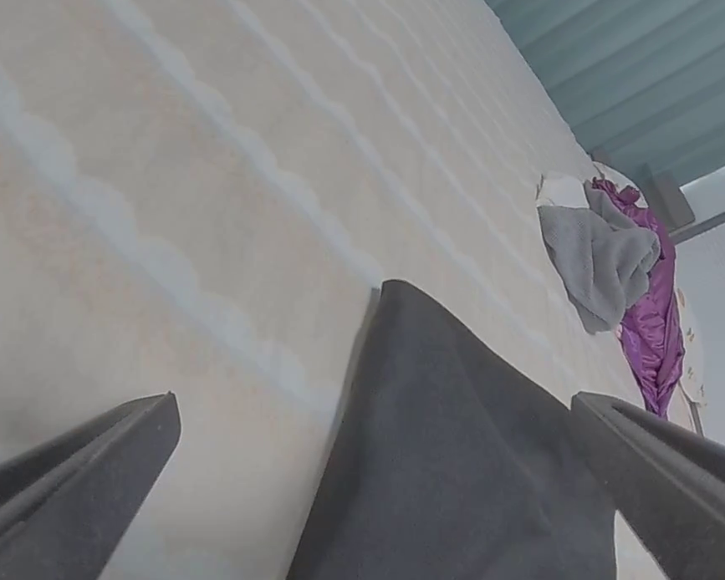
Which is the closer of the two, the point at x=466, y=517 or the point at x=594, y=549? The point at x=466, y=517 is closer.
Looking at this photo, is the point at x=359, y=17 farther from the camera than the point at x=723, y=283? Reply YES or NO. NO
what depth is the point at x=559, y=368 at 388 millimetres.
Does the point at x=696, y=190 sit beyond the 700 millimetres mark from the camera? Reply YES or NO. YES
